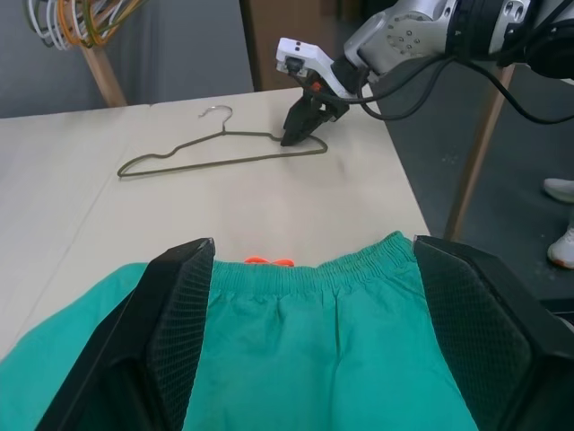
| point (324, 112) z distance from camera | 17 inches. |
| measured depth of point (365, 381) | 9 inches. |
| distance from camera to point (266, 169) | 18 inches. |
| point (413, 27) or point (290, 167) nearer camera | Point (413, 27). |
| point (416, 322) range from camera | 10 inches. |
